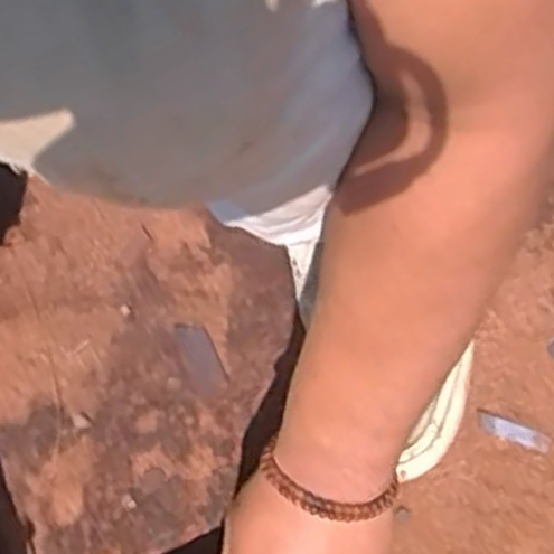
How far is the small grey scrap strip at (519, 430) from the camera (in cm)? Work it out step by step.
Edge pixels: (480, 420), (550, 446)
True size: about 5.0 cm
Apparent size = sqrt((550 - 480)^2 + (446 - 420)^2) = 75 px
Focal length: about 890 px
Distance = focal length * true size / apparent size = 890 * 5.0 / 75 = 59.3 cm
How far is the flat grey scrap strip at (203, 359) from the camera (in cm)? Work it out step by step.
Edge pixels: (184, 323), (213, 394)
True size: about 5.3 cm
Apparent size = sqrt((213 - 184)^2 + (394 - 323)^2) = 77 px
Distance = focal length * true size / apparent size = 890 * 5.3 / 77 = 61.3 cm
